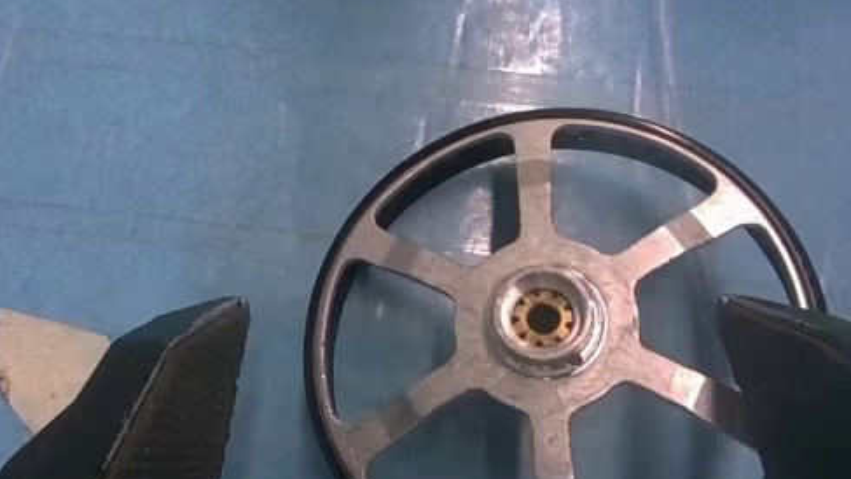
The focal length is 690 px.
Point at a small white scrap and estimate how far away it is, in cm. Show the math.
Pixel: (42, 359)
Edge pixels: (27, 427), (55, 322)
Apparent size = sqrt((55 - 27)^2 + (427 - 322)^2) = 109 px
Actual size ≈ 2.2 cm
Distance = focal length * actual size / apparent size = 690 * 2.2 / 109 = 13.9 cm
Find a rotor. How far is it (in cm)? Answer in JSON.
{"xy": [560, 359], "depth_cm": 10.8}
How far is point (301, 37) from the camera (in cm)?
15.6
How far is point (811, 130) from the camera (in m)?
0.15
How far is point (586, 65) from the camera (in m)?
0.15
